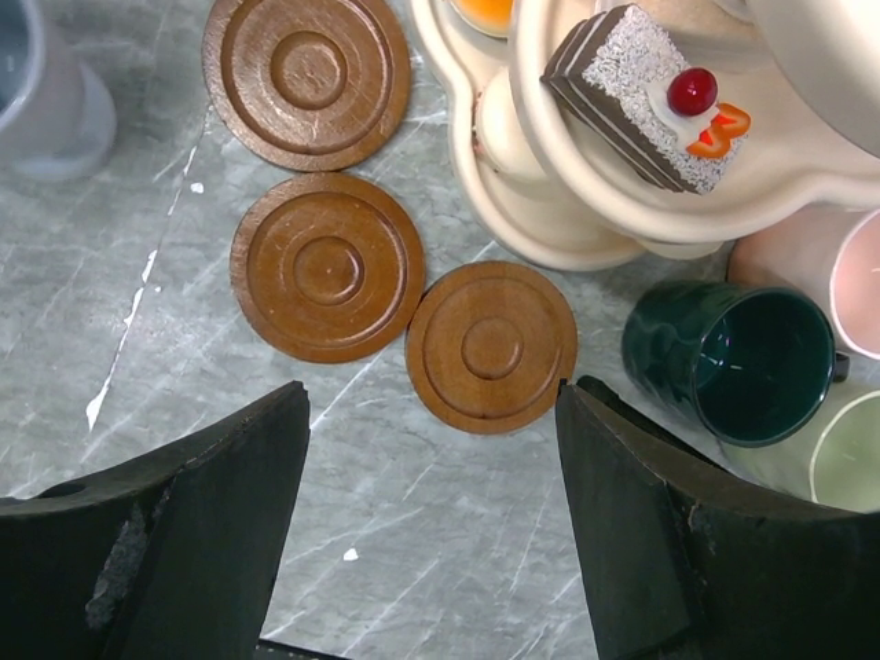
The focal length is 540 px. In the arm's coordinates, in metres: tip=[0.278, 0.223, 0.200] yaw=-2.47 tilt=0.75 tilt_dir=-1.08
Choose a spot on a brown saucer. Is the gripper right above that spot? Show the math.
Brown saucer: at (327, 255)
Where the gripper would land: (395, 317)
Gap right in the picture: about -0.038 m
Gap up in the picture: about 0.037 m
Picture right, in the arm's axes = (cos(yaw), sin(yaw)) = (cos(-2.47), sin(-2.47)) = (-0.783, -0.622)
Picture up, in the arm's axes = (-sin(yaw), cos(yaw)) = (0.622, -0.783)
Move = gap right * picture right + gap up * picture up = -0.038 * (-0.783, -0.622) + 0.037 * (0.622, -0.783) = (0.053, -0.005) m
Goal = tip + move = (0.278, 0.223) + (0.053, -0.005) = (0.331, 0.218) m
Distance to move = sqrt(0.053^2 + (-0.005)^2) = 0.053 m
Lined up (within 0.02 m)? 0.053 >= 0.02, so no
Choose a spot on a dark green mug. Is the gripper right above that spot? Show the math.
Dark green mug: at (734, 356)
Where the gripper would land: (395, 317)
Gap right in the picture: about 0.225 m
Gap up in the picture: about -0.031 m
Picture right, in the arm's axes = (cos(yaw), sin(yaw)) = (cos(-2.47), sin(-2.47)) = (-0.783, -0.622)
Picture up, in the arm's axes = (-sin(yaw), cos(yaw)) = (0.622, -0.783)
Move = gap right * picture right + gap up * picture up = 0.225 * (-0.783, -0.622) + (-0.031) * (0.622, -0.783) = (-0.195, -0.116) m
Goal = tip + move = (0.278, 0.223) + (-0.195, -0.116) = (0.083, 0.107) m
Distance to move = sqrt((-0.195)^2 + (-0.116)^2) = 0.227 m
Lined up (within 0.02 m)? 0.227 >= 0.02, so no
